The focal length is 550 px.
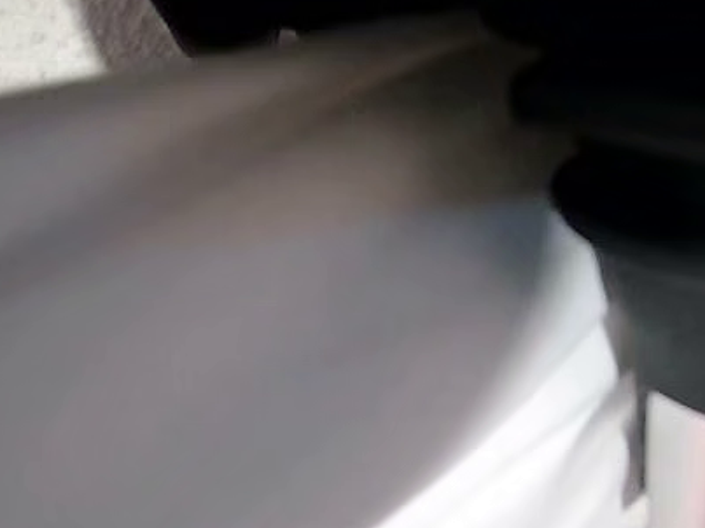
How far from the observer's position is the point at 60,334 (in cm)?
11.4

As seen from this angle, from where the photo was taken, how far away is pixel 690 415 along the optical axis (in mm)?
100

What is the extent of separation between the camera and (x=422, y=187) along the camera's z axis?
0.11 meters

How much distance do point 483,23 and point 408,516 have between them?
103 millimetres

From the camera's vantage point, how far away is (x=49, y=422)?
119 millimetres

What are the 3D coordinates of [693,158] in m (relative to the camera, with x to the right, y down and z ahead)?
(0.047, -0.015, 0.077)

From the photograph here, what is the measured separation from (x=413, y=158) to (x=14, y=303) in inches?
3.07

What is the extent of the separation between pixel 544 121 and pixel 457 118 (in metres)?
0.02

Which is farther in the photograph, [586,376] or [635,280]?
[586,376]

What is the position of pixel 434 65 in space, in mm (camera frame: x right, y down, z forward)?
(15, -36, 105)

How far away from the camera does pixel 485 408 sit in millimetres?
122

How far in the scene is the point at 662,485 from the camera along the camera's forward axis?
0.11 metres

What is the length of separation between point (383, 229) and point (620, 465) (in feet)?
0.31

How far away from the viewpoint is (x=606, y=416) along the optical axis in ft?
0.43

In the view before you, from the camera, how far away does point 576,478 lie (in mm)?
136

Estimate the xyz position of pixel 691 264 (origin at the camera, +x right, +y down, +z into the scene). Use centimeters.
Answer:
(5.1, 0.0, 8.1)

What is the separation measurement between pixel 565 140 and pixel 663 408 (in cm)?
5.7

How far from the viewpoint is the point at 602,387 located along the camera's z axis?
0.13m
